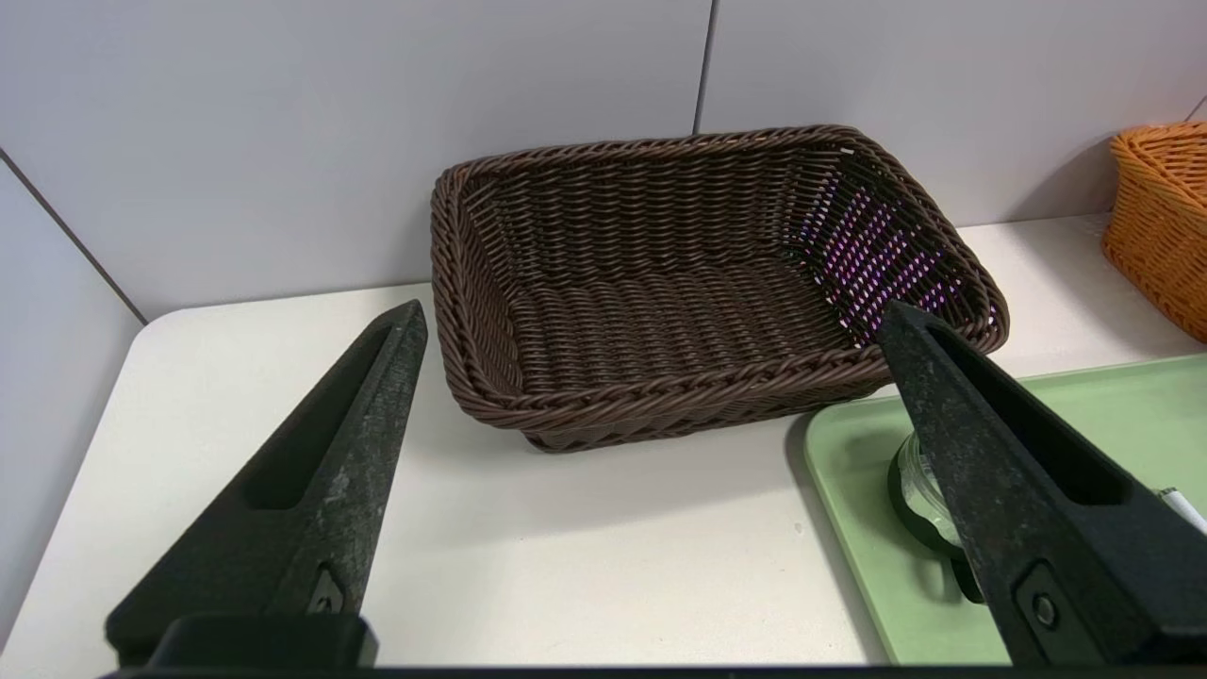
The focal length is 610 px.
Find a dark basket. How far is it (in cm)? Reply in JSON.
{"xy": [698, 292], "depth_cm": 44.6}
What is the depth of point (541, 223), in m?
0.41
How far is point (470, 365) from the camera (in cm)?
28.9
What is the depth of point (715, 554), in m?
0.33
